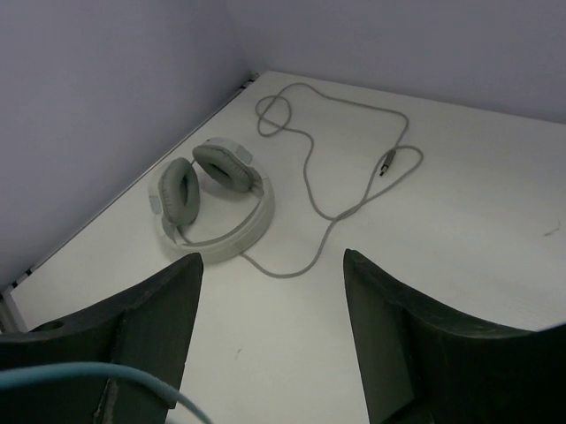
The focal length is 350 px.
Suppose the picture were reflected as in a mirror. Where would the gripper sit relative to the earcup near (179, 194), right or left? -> left
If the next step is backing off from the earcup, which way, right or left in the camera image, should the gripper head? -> right
